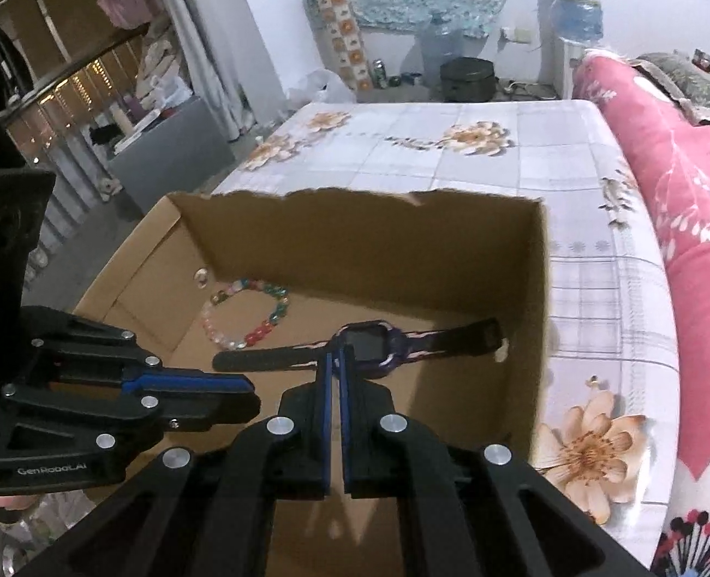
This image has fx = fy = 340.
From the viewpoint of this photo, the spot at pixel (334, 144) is 0.48 meters away.
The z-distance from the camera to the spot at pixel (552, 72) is 1.39 meters.
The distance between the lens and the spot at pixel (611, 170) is 0.28 meters.
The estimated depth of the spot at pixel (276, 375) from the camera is 0.26 meters.
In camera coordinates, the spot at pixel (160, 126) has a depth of 1.21 meters.
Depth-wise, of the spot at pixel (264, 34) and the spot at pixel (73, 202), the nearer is the spot at pixel (264, 34).
